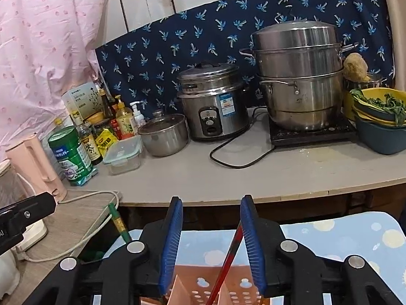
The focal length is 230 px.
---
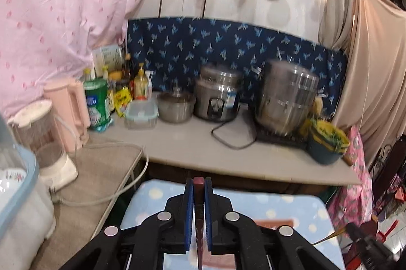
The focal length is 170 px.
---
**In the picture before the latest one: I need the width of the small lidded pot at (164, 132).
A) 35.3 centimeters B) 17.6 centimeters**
B

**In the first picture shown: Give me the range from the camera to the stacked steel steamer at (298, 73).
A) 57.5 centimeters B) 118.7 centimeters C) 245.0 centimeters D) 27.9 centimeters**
A

